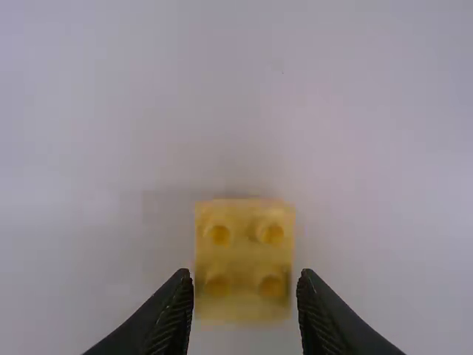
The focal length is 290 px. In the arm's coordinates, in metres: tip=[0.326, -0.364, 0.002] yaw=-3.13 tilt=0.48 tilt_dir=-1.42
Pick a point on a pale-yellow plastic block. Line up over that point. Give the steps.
Pale-yellow plastic block: pixel (244, 236)
Spot straight below the gripper: (244, 285)
Gap right in the image ≈ 0.000 m
Gap up in the image ≈ 0.017 m
Image right, in the arm's axes = (cos(yaw), sin(yaw)) = (cos(-3.13), sin(-3.13)) = (-1.000, -0.012)
Image up, in the arm's axes = (-sin(yaw), cos(yaw)) = (0.012, -1.000)
Move = gap right × image right + gap up × image up = 0.000 × (-1.000, -0.012) + 0.017 × (0.012, -1.000) = (0.000, -0.017) m
New position = tip + move = (0.326, -0.364) + (0.000, -0.017) = (0.326, -0.381) m
Distance to move = √(0.000² + (-0.017)²) = 0.017 m
Lined up before moving (within 0.02 m)? 0.017 < 0.02, so yes
